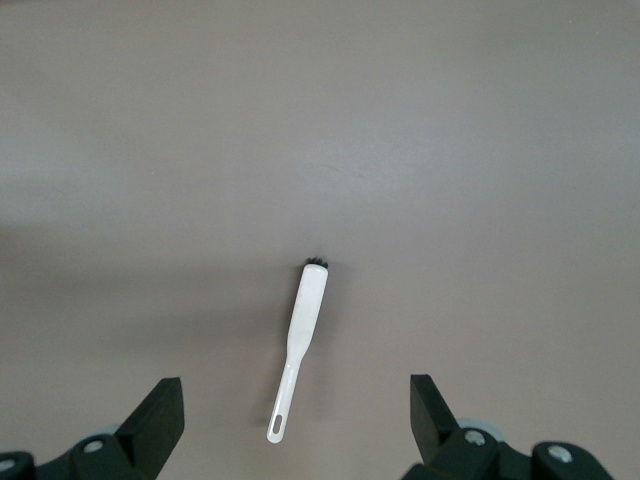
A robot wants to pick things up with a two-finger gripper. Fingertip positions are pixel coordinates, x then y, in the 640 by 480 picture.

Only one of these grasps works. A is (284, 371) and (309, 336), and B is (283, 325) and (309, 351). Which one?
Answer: B

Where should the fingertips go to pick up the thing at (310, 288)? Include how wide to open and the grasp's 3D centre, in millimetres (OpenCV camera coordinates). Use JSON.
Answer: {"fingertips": [[281, 338], [313, 346]], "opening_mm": 54, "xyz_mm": [-41, 166, 637]}

